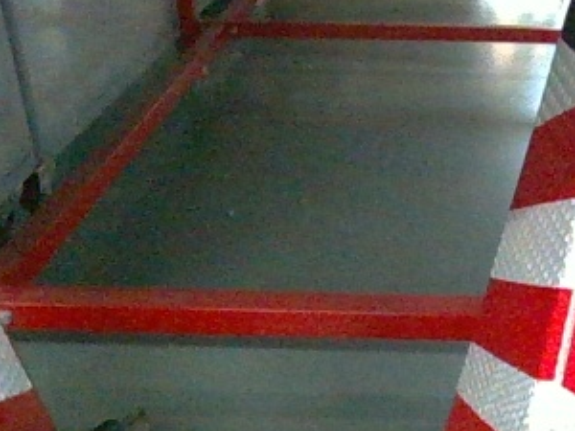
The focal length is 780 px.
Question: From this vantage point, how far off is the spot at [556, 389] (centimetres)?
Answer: 48.9 cm

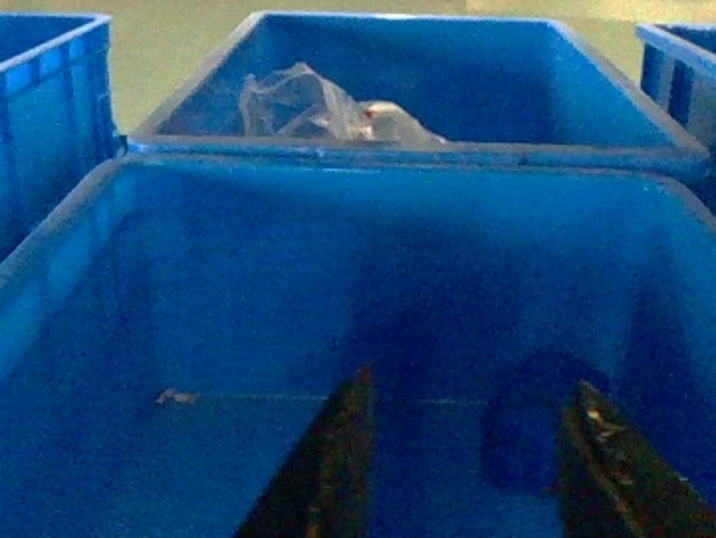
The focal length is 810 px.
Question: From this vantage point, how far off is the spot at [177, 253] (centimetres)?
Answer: 46.8 cm

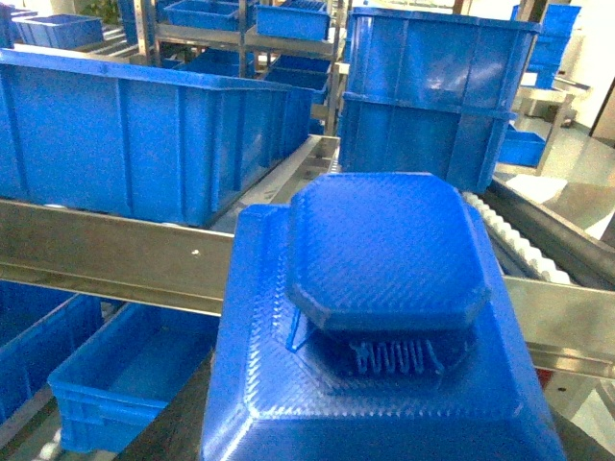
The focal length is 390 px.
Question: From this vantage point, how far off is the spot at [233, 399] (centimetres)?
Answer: 6.3 cm

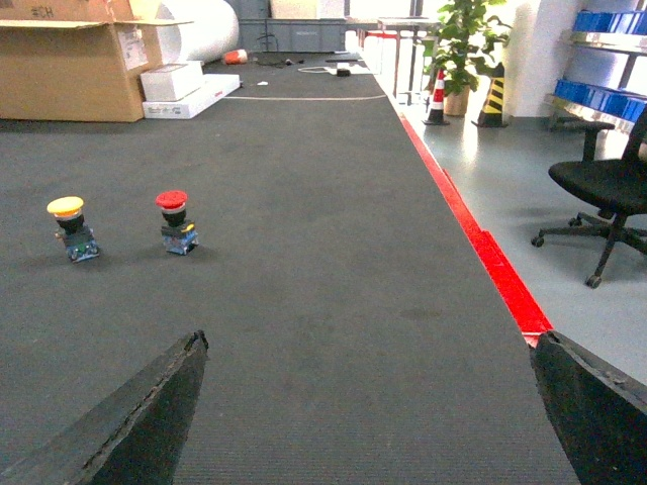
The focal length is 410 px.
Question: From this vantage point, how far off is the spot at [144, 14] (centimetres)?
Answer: 123.2 cm

